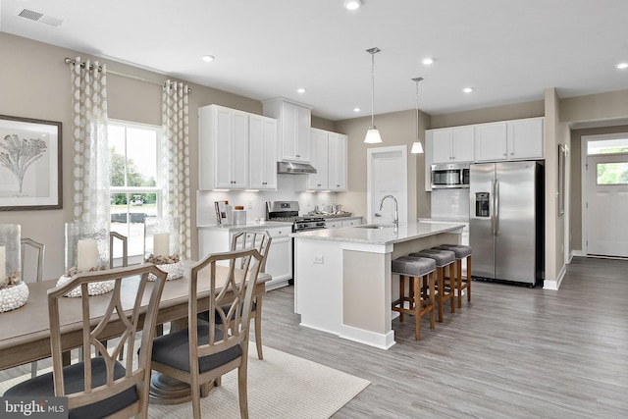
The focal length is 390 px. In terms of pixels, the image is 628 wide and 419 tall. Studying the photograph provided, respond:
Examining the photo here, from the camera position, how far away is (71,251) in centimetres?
207

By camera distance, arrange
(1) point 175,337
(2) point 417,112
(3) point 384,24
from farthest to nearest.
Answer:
(2) point 417,112 > (3) point 384,24 > (1) point 175,337

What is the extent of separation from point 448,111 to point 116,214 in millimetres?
5403

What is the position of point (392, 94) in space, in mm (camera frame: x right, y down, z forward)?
(1145, -1663, 5609)

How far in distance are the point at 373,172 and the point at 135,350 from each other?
5050mm

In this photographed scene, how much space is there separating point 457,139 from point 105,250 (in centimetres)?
577

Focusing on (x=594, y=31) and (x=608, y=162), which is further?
(x=608, y=162)

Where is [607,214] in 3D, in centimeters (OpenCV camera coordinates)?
(587, 10, 773)

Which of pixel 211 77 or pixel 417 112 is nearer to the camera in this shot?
pixel 211 77

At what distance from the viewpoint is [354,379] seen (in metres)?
2.72

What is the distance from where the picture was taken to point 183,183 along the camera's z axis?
474 centimetres

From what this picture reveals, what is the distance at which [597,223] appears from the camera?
7.82m

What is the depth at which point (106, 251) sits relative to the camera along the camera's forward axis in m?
2.15

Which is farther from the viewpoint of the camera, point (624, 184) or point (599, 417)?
point (624, 184)

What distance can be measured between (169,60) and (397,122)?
3950mm

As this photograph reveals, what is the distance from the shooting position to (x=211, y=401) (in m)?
2.43

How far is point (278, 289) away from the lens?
531 centimetres

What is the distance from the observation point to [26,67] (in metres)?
3.50

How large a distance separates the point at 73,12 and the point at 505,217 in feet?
18.3

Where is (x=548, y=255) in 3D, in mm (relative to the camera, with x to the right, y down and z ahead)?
(3259, 642, 5391)

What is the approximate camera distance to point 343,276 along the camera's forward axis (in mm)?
3535

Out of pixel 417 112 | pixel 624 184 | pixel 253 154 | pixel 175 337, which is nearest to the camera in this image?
pixel 175 337

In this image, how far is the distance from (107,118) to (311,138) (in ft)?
10.8
